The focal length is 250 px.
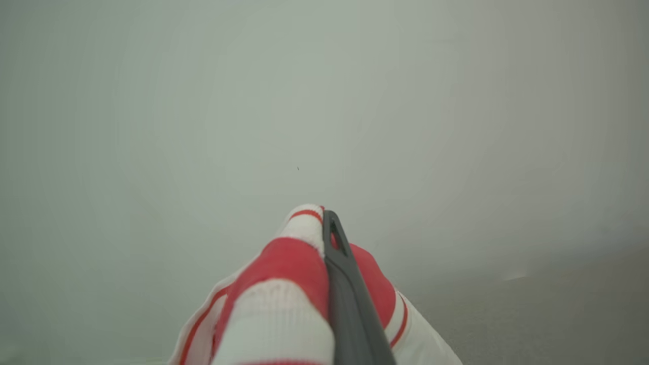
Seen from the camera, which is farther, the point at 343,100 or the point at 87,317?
the point at 87,317

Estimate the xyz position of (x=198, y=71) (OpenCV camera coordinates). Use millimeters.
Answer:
(-282, -295, 552)

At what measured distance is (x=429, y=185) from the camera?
0.624 m

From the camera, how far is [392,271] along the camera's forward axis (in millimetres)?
686

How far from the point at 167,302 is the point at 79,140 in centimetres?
48.1

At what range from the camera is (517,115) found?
0.578 m

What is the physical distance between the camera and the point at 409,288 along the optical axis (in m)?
0.700

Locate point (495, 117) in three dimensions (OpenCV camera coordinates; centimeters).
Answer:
(40.9, -20.1, 58.0)

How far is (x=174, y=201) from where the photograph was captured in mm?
630

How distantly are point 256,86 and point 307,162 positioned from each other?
0.207m

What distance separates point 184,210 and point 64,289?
0.467m

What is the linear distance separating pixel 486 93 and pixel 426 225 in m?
0.345

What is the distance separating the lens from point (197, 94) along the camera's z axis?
566mm

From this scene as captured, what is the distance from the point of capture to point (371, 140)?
59.6cm

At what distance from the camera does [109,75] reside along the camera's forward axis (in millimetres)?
549

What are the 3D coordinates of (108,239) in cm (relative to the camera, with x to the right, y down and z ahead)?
(-58.1, 10.1, 65.4)

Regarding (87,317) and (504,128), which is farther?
(87,317)

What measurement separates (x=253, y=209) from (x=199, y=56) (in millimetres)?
370

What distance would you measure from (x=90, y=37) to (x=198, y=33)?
24.8cm

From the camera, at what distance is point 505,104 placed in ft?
1.876

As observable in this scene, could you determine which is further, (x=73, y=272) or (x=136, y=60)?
(x=73, y=272)
